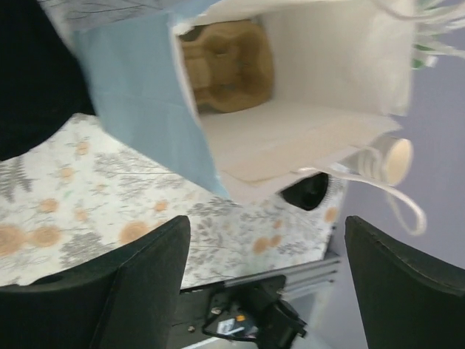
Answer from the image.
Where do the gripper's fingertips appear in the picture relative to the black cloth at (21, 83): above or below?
The gripper's fingertips appear below the black cloth at (21, 83) in the picture.

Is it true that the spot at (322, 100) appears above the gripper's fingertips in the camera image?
Yes.

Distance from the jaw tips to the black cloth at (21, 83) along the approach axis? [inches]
Looks like 6.7 inches.

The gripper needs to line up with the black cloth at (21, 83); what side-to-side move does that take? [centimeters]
That's 23.0 centimeters left.

